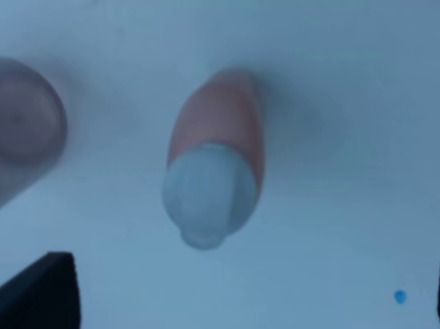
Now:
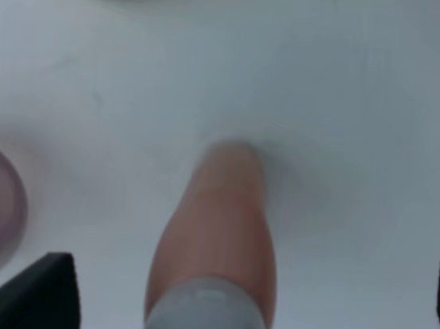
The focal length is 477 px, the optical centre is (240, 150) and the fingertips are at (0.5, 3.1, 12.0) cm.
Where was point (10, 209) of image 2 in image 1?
[53, 125]
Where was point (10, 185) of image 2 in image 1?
[53, 105]
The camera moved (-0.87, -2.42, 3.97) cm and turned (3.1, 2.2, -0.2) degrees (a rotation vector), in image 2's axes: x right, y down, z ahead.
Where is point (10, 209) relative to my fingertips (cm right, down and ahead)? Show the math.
Match in image 1: (53, 125)
Lens distortion: small
Corrected for the turn = (53, 125) rotated by (-3.1, -2.2, 0.2) degrees = (32, 150)
Shift in y = 150 - 209 = -59 px
Pixels from centre = 150 - 150 = 0 px
Depth = (focal length × move down - pixels from centre × move ahead) / shift = (477 × (-2.42) - 0 × 3.97) / (-59) = (-1154.34 - 0) / (-59) = -1154.34 / (-59) = 19.6 cm
Right of the camera = (x - centre x) × depth / focal length = (10 - 240) × 19.6 / 477 = -9.5 cm
Down from the camera = (y - centre y) × depth / focal length = (209 - 150) × 19.6 / 477 = 2.4 cm
From the fingertips = (right, down, depth) - fingertips = (-9.5, 2.4, 19.6) - (0.5, 3.1, 12.0) = (-10.0, -0.7, 7.6) cm
Between the fingers? no
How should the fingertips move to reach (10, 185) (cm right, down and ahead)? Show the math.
Match in image 1: (53, 105)
Lens distortion: small
Corrected for the turn = (53, 105) rotated by (-3.1, -2.2, 0.2) degrees = (32, 130)
Shift in y = 130 - 185 = -55 px
Pixels from centre = 130 - 150 = -20 px
Depth = (focal length × move down - pixels from centre × move ahead) / shift = (477 × (-2.42) - (-20) × 3.97) / (-55) = (-1154.34 - (-79.4)) / (-55) = -1074.94 / (-55) = 19.5 cm
Right of the camera = (x - centre x) × depth / focal length = (10 - 240) × 19.5 / 477 = -9.4 cm
Down from the camera = (y - centre y) × depth / focal length = (185 - 150) × 19.5 / 477 = 1.4 cm
From the fingertips = (right, down, depth) - fingertips = (-9.4, 1.4, 19.5) - (0.5, 3.1, 12.0) = (-9.9, -1.7, 7.5) cm
Between the fingers? no
